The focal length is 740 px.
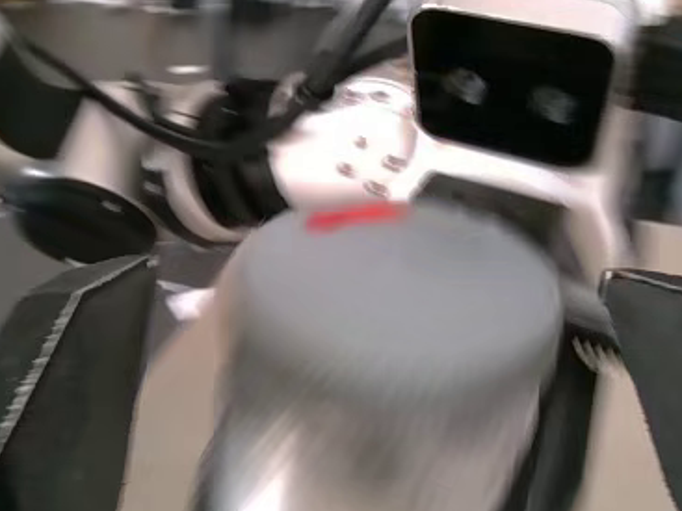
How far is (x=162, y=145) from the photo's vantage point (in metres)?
0.28

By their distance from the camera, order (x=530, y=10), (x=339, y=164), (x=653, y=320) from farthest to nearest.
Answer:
(x=339, y=164)
(x=530, y=10)
(x=653, y=320)

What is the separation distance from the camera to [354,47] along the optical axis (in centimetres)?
22.0

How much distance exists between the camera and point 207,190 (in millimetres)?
283

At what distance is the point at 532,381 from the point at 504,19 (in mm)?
68

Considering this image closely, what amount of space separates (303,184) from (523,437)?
17.5cm

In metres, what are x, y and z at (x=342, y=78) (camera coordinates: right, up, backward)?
(0.001, 0.058, -0.239)

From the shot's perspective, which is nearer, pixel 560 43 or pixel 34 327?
pixel 34 327

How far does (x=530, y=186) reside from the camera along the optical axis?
0.519 ft

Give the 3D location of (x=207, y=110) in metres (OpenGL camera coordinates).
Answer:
(-0.053, 0.057, -0.285)

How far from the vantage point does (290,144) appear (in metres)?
0.27

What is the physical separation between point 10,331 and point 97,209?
218mm

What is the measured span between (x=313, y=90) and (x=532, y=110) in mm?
112

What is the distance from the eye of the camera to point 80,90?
0.957ft

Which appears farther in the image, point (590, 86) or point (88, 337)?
point (590, 86)

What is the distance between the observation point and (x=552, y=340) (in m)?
0.10

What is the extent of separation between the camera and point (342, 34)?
8.57 inches

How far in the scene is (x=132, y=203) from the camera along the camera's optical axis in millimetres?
285

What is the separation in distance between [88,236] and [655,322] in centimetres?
24.2

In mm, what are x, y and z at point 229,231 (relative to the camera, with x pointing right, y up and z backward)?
(-46, 10, -299)

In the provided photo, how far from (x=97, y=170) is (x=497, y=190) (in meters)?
0.17

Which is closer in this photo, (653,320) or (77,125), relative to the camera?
(653,320)

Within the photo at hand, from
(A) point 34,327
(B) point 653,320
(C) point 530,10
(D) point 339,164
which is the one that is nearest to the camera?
(A) point 34,327
